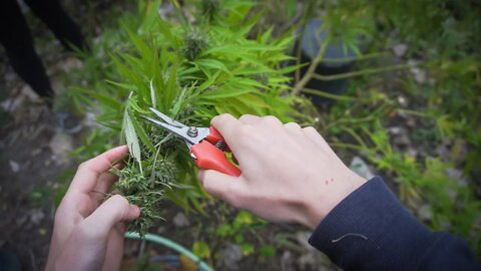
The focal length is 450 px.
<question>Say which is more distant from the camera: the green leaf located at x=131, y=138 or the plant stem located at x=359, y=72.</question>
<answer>plant stem</answer>
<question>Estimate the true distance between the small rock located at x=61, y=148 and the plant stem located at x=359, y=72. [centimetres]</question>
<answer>83.8</answer>
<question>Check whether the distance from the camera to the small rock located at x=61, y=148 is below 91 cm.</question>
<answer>no</answer>
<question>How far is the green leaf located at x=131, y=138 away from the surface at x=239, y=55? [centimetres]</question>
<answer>22.6</answer>
